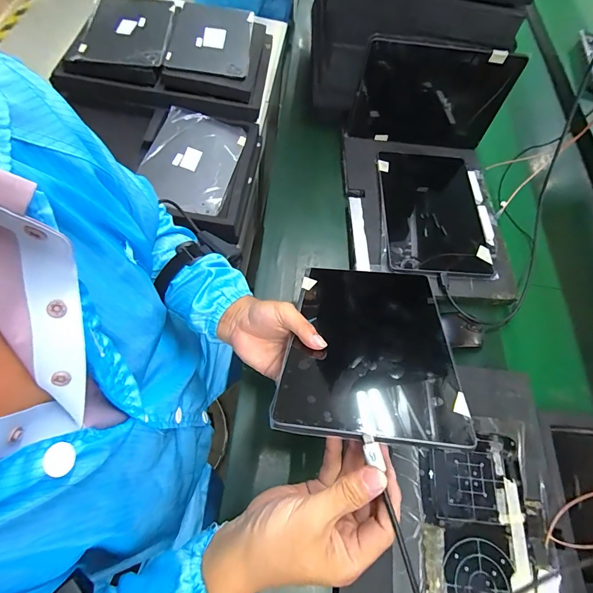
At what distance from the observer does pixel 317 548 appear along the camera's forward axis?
0.244 metres

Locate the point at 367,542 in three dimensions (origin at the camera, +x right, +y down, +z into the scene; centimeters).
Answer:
(5.2, 18.1, 25.3)

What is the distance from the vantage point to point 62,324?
8.66 inches

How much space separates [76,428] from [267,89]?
944mm

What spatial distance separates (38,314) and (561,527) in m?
0.566

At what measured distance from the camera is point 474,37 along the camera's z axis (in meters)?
0.521

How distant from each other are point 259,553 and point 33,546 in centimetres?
14.6

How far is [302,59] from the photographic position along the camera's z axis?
0.800 metres

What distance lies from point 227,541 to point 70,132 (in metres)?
0.337

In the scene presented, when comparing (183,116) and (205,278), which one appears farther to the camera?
(183,116)

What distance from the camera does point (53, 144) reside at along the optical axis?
244 mm

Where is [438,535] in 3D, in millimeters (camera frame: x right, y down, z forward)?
(161, 271, 391)

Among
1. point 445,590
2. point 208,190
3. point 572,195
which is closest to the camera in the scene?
point 445,590

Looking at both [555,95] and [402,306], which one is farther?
[555,95]

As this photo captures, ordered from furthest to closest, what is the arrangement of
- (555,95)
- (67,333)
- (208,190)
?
(555,95) > (208,190) > (67,333)

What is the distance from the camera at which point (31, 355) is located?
0.681ft

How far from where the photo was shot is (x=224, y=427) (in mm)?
1099

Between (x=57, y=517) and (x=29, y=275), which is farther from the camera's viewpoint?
(x=57, y=517)

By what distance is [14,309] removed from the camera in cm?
19.8

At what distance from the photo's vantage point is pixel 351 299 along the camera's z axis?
42.9 cm

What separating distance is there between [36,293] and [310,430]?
0.218 metres

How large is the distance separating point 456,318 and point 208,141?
582 millimetres

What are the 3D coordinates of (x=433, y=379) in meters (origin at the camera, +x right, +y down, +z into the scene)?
(0.128, 0.077, 0.323)
